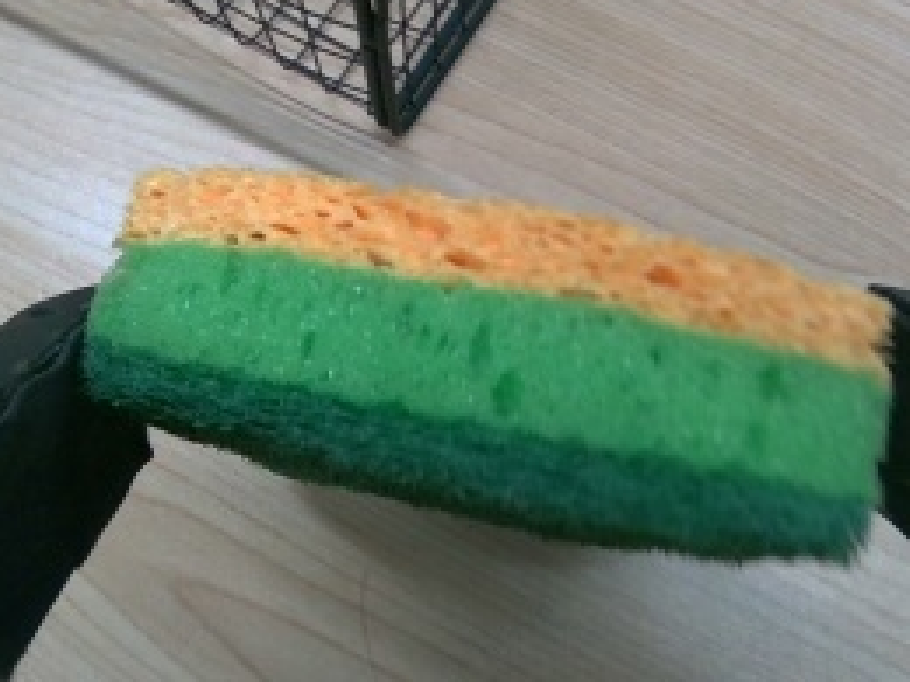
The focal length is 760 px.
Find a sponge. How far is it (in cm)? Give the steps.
Pixel: (558, 375)
Edges: (114, 271), (878, 448)
Size in pixels = √((878 − 114)² + (448 − 271)²) = 784 px
Actual size ≈ 7.0 cm
Distance from the camera = focal length × actual size / size in pixels = 760 × 7.0 / 784 = 6.8 cm
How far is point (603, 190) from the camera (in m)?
0.180
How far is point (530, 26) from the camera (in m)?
0.198
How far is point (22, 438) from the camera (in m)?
0.065
